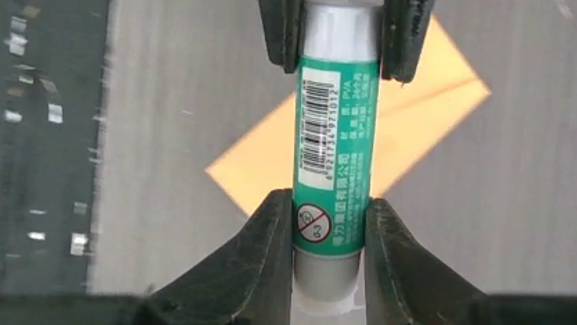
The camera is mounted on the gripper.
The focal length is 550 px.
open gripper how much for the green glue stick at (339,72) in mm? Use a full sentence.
The real width of the green glue stick at (339,72) is roughly 18 millimetres.

